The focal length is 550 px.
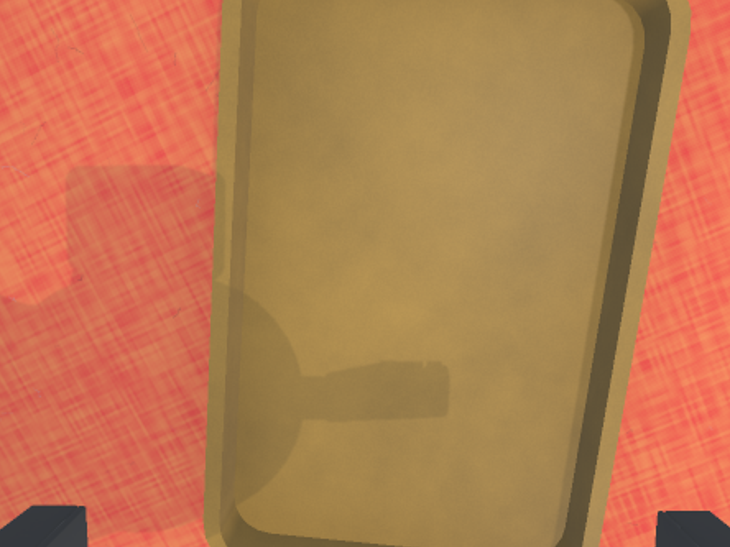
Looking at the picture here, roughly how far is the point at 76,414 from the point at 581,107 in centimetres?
24.2

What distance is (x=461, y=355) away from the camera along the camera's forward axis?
0.222 metres

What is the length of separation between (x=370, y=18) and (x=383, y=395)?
0.146m

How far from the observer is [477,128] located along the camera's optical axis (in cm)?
20.8

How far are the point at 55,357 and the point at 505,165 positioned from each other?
0.663 ft

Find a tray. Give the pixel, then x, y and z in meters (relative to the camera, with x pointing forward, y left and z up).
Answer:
(431,265), at (0.217, -0.027, 0.003)

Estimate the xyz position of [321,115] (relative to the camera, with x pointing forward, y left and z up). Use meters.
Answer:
(0.210, 0.016, 0.060)

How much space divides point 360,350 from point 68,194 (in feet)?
0.437

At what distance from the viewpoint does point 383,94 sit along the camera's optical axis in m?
0.208

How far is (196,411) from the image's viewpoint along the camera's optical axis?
0.776 feet

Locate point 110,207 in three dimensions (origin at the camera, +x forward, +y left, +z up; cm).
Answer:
(22.4, 10.2, 2.6)

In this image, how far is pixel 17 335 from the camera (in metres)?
0.236

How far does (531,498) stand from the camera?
231 millimetres

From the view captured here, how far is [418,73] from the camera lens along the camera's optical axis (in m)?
0.206

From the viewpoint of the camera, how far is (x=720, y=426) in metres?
0.224
